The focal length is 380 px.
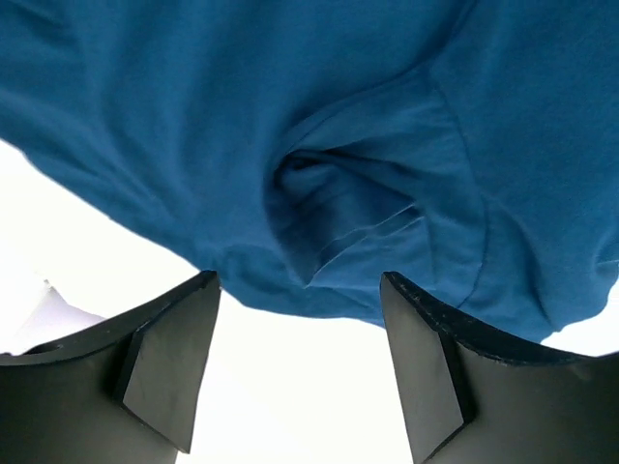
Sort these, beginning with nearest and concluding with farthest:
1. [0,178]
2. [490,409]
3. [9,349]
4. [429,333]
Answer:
[490,409]
[429,333]
[0,178]
[9,349]

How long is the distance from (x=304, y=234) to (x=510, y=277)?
0.10m

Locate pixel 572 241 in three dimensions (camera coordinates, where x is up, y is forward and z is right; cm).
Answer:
(-0.2, 15.4, 10.7)

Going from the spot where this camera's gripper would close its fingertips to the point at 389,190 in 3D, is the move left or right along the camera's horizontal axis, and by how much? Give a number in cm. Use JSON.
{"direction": "right", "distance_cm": 3.8}

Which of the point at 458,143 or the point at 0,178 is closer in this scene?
the point at 458,143

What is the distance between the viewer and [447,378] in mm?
79

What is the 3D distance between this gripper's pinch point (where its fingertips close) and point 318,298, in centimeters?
11.7

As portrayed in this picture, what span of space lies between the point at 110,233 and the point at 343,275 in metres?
0.20

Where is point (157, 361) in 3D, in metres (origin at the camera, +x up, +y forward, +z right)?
(-0.031, 0.093, -0.038)

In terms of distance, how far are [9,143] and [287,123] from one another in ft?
0.62

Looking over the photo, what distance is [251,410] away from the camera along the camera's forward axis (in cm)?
50.4

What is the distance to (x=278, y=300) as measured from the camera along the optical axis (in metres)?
0.26

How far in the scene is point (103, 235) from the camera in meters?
0.31

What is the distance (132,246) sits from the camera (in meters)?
0.31

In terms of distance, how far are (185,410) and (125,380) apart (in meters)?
0.04

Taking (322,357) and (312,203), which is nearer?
(312,203)

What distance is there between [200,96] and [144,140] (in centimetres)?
5.3

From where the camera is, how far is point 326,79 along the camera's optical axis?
13.7cm

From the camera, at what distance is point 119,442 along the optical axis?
3.00 inches

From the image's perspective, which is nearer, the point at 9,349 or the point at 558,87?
the point at 558,87

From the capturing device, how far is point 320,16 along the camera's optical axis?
123mm

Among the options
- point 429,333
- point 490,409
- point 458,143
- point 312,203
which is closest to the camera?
point 490,409

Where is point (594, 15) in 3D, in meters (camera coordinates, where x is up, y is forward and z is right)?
(0.060, 0.102, 0.077)

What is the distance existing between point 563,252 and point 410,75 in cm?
10.1

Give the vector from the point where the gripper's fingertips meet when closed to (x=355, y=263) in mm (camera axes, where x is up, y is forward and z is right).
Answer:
(2, 59, 30)

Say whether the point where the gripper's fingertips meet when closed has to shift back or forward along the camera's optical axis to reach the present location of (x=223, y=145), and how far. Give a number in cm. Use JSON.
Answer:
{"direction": "forward", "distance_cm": 3.2}

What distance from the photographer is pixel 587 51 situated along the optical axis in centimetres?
10.9
